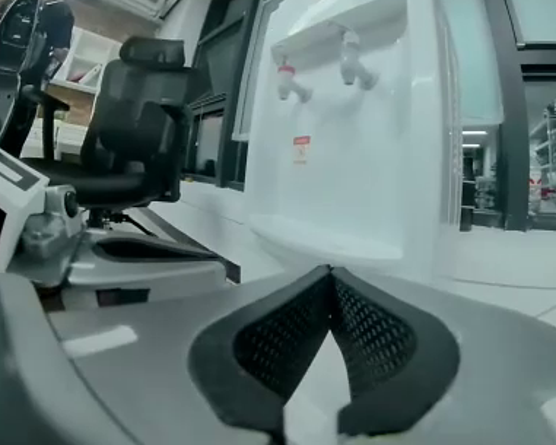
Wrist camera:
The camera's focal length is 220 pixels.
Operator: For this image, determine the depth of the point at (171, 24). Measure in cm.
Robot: It's roughly 191.4 cm from the lens.
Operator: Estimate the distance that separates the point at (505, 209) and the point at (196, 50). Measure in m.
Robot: Roughly 2.792 m.
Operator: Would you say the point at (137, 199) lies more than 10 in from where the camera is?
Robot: Yes.
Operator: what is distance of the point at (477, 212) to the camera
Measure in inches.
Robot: The depth is 23.2 in.
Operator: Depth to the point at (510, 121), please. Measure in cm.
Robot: Somewhere near 42.8 cm.
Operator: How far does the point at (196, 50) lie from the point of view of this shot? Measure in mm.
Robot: That's 1885 mm.
